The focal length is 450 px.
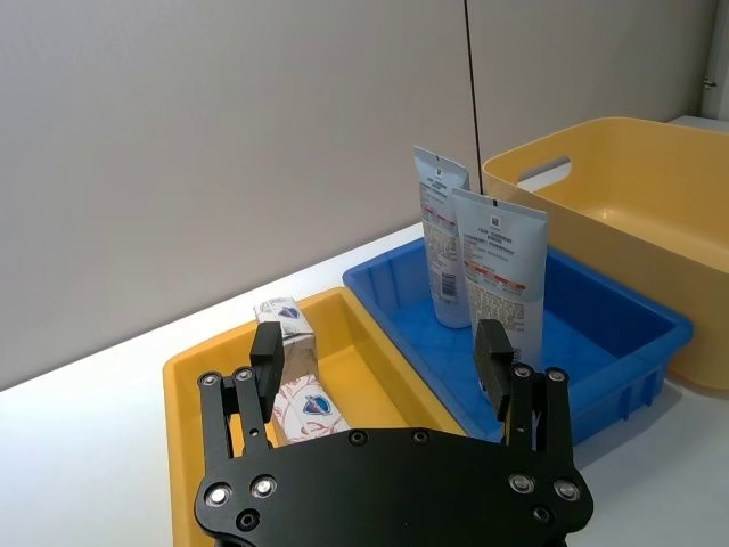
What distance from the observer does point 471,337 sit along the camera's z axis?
430 millimetres

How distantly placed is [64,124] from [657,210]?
1.948 feet

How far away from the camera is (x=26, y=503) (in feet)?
1.217

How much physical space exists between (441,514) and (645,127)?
1.633ft

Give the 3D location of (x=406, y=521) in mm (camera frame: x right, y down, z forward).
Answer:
(9, 53, 96)

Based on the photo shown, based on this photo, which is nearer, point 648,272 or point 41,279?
point 648,272

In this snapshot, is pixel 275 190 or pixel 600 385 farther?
pixel 275 190

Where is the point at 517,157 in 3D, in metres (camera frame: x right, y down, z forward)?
(0.168, -0.128, 0.487)

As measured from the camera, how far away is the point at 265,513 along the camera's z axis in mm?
98

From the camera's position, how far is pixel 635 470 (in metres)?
0.297

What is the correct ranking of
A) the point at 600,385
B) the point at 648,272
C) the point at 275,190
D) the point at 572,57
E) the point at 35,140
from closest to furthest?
the point at 600,385, the point at 648,272, the point at 35,140, the point at 275,190, the point at 572,57

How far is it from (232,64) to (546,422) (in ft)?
1.404

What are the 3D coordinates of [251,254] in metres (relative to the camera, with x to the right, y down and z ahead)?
(-0.137, -0.024, 0.545)

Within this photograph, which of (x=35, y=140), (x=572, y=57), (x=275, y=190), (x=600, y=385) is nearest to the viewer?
(x=600, y=385)

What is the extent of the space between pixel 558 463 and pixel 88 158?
45.6 cm

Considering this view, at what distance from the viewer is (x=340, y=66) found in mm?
480

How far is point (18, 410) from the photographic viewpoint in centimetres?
46.0

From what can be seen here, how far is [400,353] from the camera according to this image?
0.339 metres

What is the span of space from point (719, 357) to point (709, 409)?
48 millimetres

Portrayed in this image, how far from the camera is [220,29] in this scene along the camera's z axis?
1.355ft

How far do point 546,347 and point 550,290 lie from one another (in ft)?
0.182

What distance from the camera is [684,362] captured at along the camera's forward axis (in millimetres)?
332

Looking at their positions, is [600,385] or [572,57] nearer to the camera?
[600,385]
